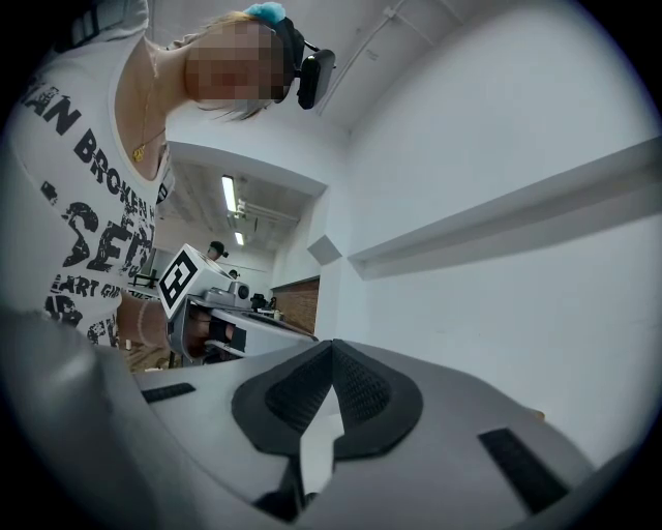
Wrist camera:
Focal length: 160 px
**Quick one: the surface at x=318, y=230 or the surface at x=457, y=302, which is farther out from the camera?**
Probably the surface at x=318, y=230.

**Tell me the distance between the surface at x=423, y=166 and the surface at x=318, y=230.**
Looks like 88.5 cm.

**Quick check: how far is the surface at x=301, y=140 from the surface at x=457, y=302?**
About 183.4 cm.

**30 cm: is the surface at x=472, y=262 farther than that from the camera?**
yes

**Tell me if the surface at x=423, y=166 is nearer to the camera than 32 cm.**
no

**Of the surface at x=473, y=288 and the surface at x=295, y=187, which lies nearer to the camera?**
The surface at x=473, y=288, it seems.

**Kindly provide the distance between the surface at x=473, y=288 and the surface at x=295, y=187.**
My estimate is 156.9 cm.

